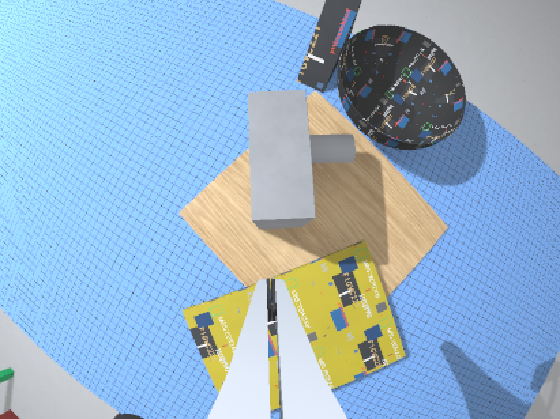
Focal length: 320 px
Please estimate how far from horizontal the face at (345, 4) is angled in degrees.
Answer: 52 degrees
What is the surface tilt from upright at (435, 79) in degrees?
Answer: 24 degrees
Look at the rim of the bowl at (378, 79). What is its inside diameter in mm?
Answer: 161 mm
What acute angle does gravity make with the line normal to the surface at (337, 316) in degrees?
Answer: 0 degrees
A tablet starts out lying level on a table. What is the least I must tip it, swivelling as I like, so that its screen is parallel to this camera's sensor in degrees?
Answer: 7 degrees
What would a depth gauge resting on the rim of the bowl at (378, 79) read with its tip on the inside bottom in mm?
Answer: 78 mm
